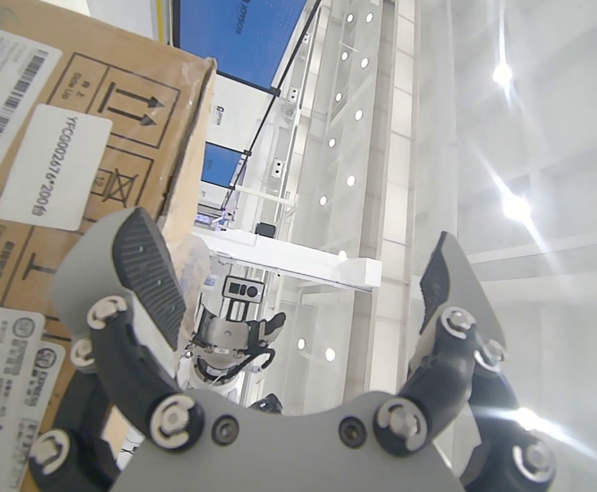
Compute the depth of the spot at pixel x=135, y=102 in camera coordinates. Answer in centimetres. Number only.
12
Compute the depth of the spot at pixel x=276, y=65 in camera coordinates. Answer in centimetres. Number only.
260
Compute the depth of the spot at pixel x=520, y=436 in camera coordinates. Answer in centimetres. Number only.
7
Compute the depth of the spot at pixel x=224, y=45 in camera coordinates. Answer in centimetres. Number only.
245
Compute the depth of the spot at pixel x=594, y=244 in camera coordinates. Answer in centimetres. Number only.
333
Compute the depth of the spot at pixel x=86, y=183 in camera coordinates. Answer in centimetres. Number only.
11
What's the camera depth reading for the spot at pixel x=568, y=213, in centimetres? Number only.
358
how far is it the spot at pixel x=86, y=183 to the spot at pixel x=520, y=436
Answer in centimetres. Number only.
16
